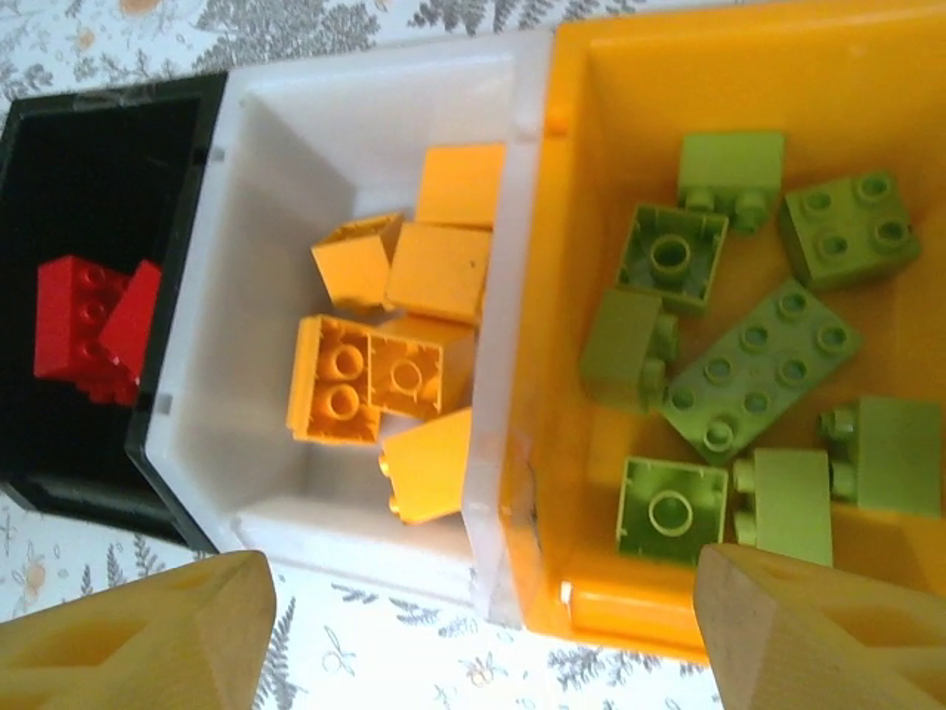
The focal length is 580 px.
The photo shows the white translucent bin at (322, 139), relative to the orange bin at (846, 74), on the left.
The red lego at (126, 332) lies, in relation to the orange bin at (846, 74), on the left side of it in the image.
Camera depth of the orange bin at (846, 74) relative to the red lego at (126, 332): closer.
